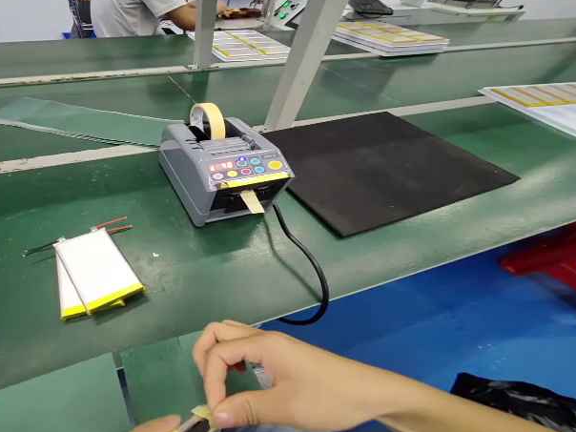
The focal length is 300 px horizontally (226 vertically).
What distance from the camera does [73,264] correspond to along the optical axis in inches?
11.22

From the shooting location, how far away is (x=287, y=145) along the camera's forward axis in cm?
61.6

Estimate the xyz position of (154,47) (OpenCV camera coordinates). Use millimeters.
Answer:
(-531, -943, 1087)

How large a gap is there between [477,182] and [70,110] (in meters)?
0.822

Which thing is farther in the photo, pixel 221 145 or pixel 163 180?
pixel 163 180

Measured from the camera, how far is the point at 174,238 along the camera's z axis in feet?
1.287

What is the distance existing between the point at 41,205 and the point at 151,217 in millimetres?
169

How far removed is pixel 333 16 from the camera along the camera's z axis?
448 millimetres

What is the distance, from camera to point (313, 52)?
1.617 ft

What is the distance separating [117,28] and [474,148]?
133.2cm

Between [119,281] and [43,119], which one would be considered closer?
[119,281]

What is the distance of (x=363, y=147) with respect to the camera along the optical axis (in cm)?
66.6

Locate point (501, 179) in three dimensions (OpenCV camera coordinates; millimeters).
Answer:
(377, -97, 716)

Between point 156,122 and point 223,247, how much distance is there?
1.227 feet

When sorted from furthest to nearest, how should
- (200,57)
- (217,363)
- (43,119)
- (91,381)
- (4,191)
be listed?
(200,57) → (43,119) → (4,191) → (91,381) → (217,363)

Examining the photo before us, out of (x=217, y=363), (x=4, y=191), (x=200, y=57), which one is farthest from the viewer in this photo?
(x=200, y=57)

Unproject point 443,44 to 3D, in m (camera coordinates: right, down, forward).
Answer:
(0.600, -0.924, 1.413)

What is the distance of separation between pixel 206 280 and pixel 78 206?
23.7 centimetres

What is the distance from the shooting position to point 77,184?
0.400 metres

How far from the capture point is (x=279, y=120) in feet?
2.039

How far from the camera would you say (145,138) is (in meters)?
0.509

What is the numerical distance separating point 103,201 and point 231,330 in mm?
310
